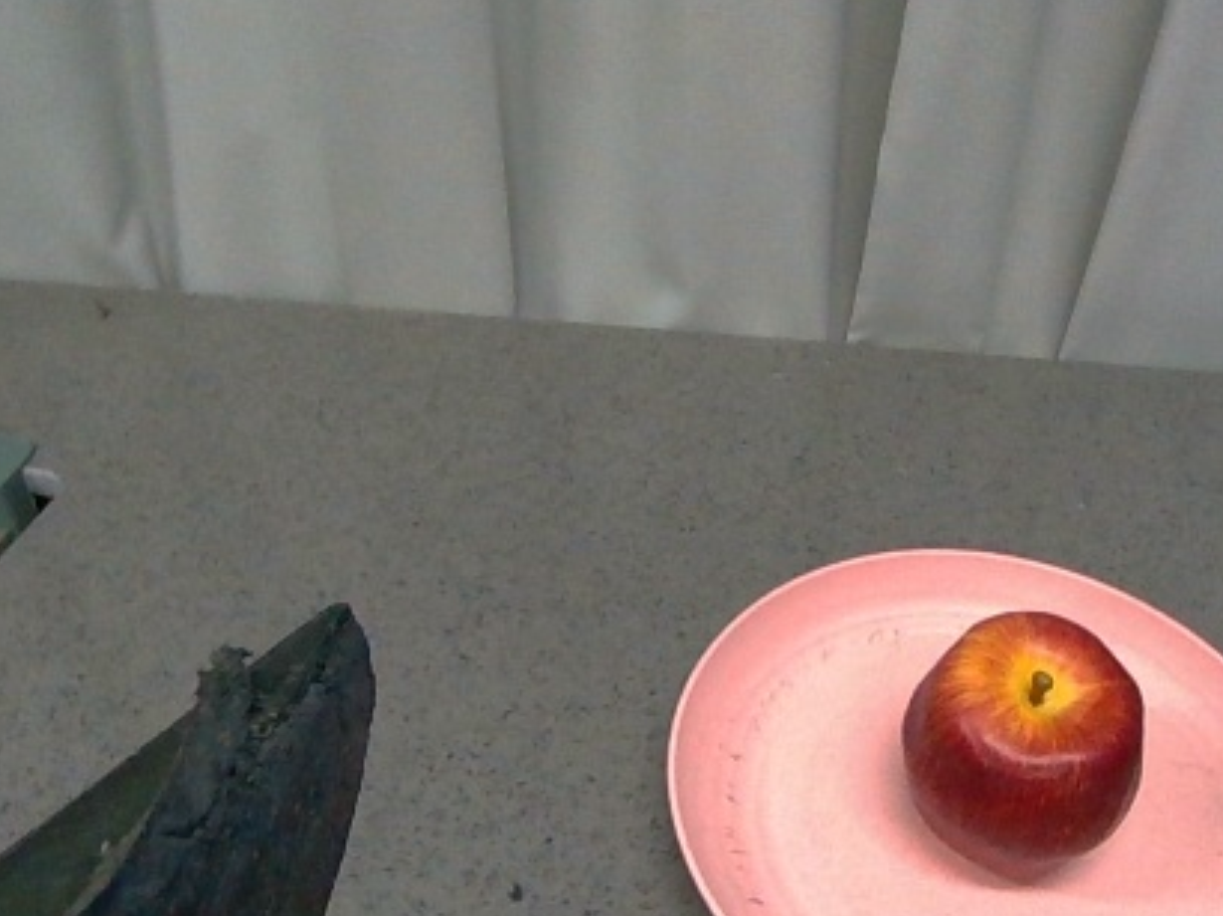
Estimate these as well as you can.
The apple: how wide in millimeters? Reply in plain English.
roughly 81 mm

